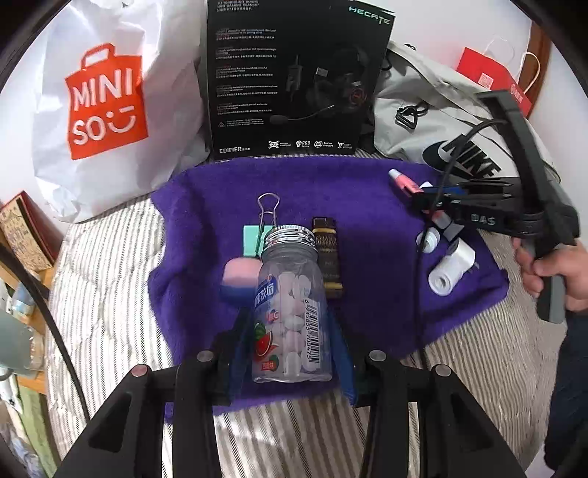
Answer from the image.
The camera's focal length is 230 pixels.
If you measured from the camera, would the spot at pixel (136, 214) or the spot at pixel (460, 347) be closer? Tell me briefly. Closer: the spot at pixel (460, 347)
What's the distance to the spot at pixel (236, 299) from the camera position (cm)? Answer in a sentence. The camera is 16.0 cm from the spot at pixel (236, 299).
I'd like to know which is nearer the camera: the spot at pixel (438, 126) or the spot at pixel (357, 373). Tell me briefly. Looks like the spot at pixel (357, 373).
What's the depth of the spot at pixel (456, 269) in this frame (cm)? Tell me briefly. 18.1 cm or so.
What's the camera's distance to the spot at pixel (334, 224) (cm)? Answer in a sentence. It's about 22.5 cm away.
